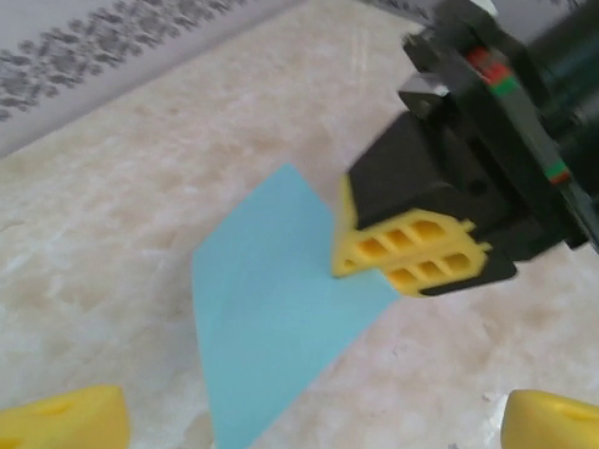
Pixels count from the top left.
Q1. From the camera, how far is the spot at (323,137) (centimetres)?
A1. 55.0 cm.

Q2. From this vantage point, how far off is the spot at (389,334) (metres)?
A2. 0.381 m.

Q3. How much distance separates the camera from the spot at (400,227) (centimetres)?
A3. 16.0 cm.

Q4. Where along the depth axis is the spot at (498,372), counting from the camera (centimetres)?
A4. 35.3 cm.

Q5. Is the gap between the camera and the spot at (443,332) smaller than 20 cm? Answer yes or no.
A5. No.

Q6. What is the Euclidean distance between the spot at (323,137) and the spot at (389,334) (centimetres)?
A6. 25.6 cm.

